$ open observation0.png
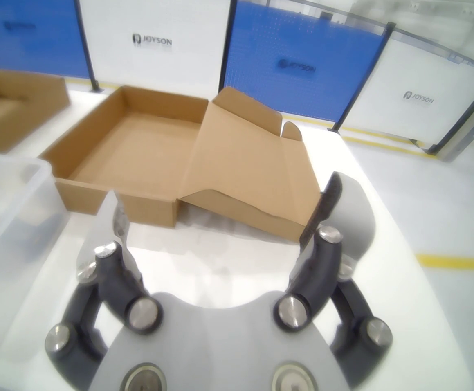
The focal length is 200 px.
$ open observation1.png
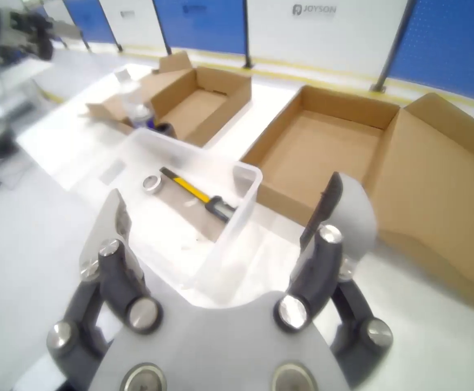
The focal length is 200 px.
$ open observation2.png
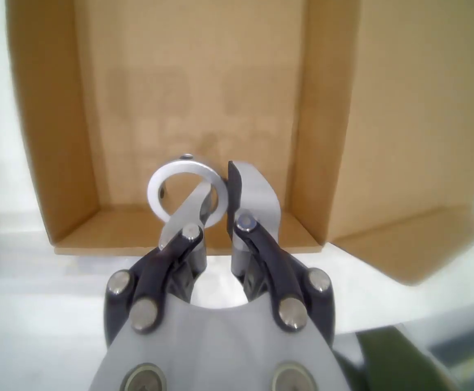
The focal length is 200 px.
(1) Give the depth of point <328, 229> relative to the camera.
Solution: 15.8 cm
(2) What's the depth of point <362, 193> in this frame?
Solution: 15.3 cm
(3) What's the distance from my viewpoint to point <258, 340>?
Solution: 5.6 cm
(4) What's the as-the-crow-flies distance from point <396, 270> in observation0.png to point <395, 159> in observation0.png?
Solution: 270.4 cm
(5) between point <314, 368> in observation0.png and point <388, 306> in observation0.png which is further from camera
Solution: point <388, 306> in observation0.png
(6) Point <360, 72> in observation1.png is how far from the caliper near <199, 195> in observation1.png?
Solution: 234.0 cm
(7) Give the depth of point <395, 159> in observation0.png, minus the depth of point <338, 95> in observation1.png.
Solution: 193.7 cm
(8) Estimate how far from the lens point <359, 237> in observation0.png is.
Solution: 8.5 cm
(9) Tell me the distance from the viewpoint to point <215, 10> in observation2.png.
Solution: 14.9 cm
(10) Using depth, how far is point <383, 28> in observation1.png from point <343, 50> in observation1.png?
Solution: 36.3 cm
